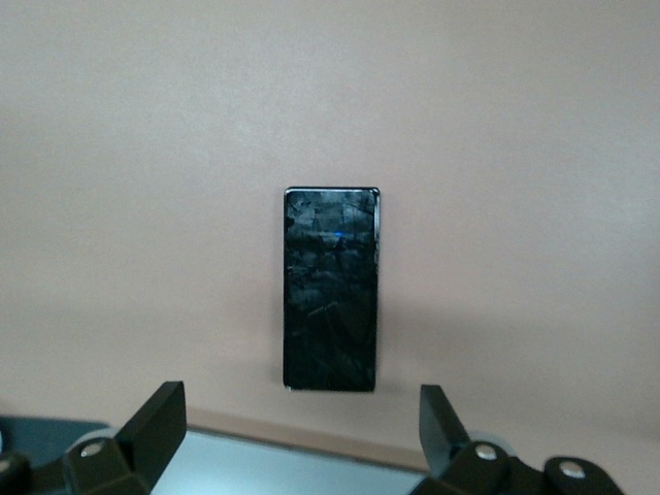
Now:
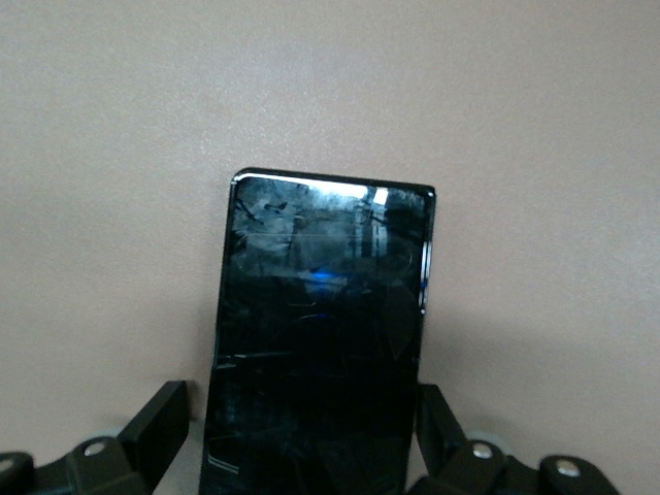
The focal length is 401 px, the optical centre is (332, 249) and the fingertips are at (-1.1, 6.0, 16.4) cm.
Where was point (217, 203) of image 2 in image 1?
[275, 205]
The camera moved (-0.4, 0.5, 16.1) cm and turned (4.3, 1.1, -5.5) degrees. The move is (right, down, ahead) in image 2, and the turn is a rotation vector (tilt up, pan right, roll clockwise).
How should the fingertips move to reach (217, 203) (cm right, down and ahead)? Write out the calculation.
Match in image 1: (275, 205)
Lens distortion: small
With the camera's turn undone = (275, 205) rotated by (-4.3, -1.1, 5.5) degrees = (271, 230)
Shift in x = 271 - 217 = 54 px
Pixels from centre = 271 - 332 = -61 px
Depth = (focal length × move right - pixels from centre × move ahead) / shift = (401 × (-0.4) - (-61) × 16.1) / 54 = (-160.4 - (-982.1)) / 54 = 821.7 / 54 = 15.2 cm
Right of the camera = (x - centre x) × depth / focal length = (217 - 332) × 15.2 / 401 = -4.4 cm
Down from the camera = (y - centre y) × depth / focal length = (203 - 249) × 15.2 / 401 = -1.7 cm
Offset = (right, down, depth) - fingertips = (-4.4, -1.7, 15.2) - (-1.1, 6.0, 16.4) = (-3.3, -7.7, -1.2) cm
Would closing now pinch that exact spot? no
